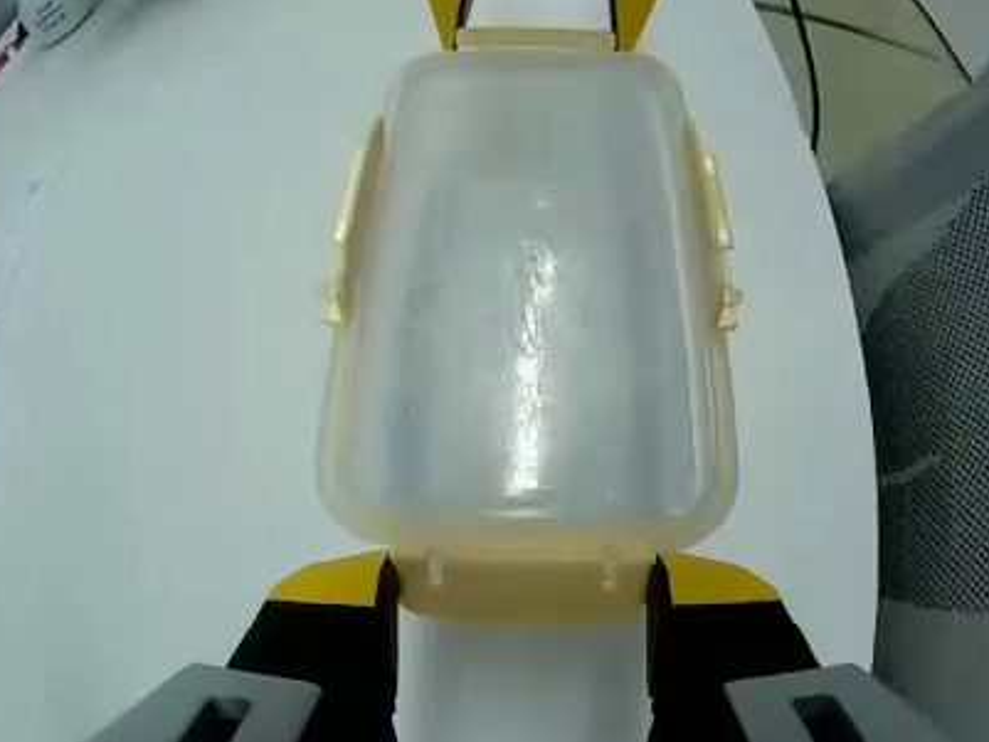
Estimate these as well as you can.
* **the container located at (526, 425) width (real) (cm):** 11.1
* **the container located at (526, 425) distance from viewpoint (cm):** 13.7
